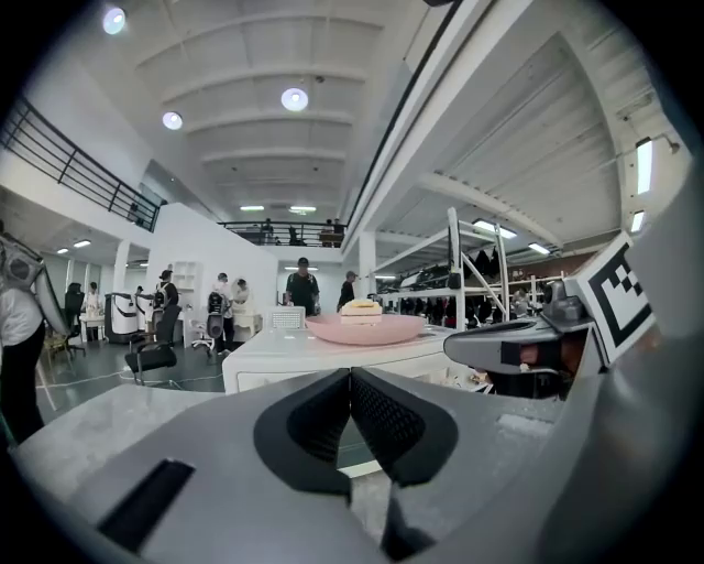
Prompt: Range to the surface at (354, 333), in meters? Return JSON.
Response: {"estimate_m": 0.24}

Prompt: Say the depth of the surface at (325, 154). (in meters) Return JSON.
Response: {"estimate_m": 4.69}

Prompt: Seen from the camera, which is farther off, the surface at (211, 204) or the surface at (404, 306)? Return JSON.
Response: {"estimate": "surface at (211, 204)"}

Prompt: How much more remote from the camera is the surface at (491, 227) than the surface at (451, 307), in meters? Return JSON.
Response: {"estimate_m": 0.30}

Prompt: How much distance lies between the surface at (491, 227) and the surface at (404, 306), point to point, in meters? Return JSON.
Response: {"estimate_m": 2.00}

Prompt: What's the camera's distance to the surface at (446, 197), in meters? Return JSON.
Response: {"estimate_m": 2.21}

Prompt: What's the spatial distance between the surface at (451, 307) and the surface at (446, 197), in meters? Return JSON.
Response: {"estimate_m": 1.70}

